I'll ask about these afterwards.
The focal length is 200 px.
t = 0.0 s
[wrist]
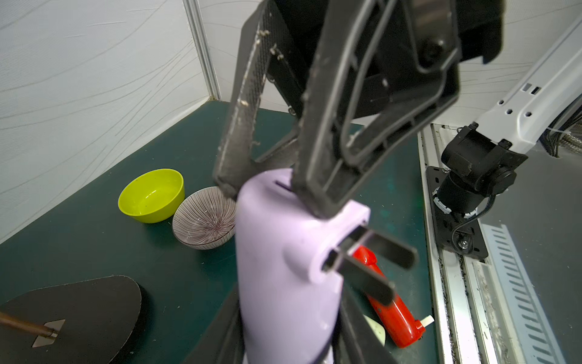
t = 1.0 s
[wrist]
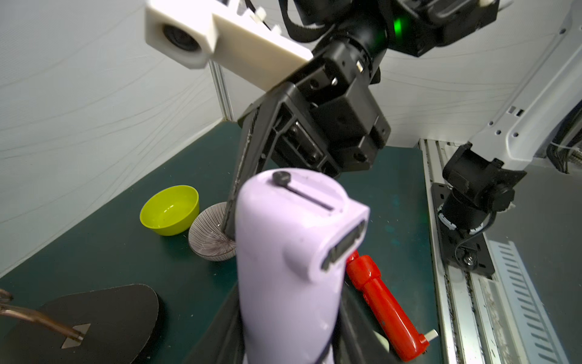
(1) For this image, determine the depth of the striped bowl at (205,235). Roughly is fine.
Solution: 0.38 m.
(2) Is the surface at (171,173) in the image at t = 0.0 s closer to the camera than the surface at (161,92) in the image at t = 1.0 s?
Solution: Yes.
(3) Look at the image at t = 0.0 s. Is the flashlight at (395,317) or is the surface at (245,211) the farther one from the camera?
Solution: The flashlight at (395,317).
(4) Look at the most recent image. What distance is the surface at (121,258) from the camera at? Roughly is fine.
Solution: 0.39 m.
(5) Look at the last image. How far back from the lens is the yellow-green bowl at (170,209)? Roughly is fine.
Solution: 0.46 m.
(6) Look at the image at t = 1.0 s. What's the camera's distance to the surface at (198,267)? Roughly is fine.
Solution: 0.37 m.
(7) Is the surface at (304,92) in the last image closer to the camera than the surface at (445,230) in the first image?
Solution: Yes.
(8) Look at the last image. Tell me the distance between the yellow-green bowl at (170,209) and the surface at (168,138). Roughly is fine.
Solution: 0.29 m.
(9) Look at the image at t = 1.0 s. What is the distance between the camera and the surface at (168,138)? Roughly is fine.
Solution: 0.66 m.
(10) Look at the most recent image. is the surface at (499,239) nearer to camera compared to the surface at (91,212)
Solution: Yes.
